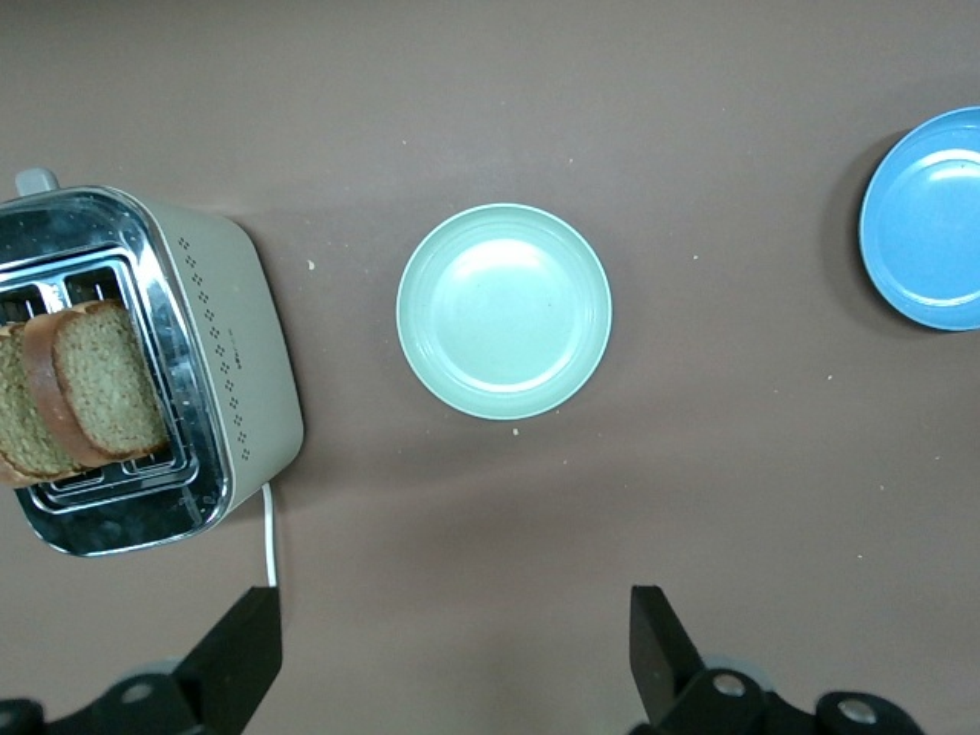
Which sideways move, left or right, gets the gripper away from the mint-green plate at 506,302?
Left.
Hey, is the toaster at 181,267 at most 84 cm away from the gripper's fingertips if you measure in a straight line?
Yes.
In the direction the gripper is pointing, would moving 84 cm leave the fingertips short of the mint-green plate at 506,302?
No.
